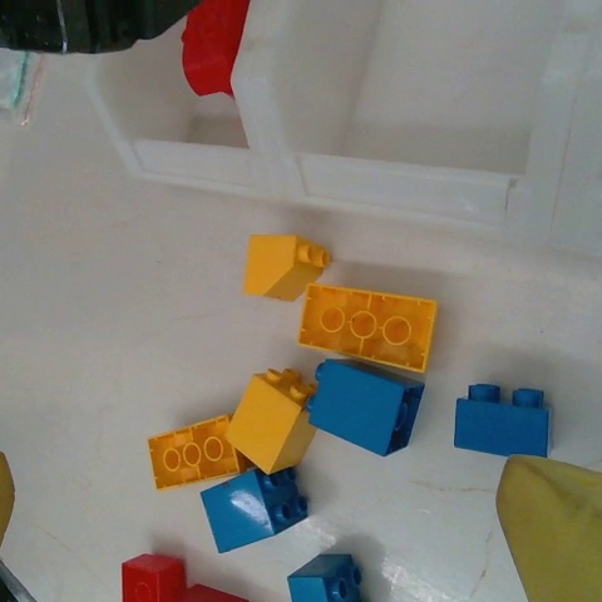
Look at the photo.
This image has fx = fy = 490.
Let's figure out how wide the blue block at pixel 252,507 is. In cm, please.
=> approx. 3.1cm
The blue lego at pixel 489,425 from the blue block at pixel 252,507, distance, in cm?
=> approx. 11.8cm
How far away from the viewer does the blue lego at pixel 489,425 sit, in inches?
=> approx. 7.3in
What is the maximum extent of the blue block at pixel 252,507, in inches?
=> approx. 1.9in
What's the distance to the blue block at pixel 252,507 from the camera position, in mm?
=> approx. 241mm
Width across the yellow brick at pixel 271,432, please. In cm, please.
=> approx. 4.1cm
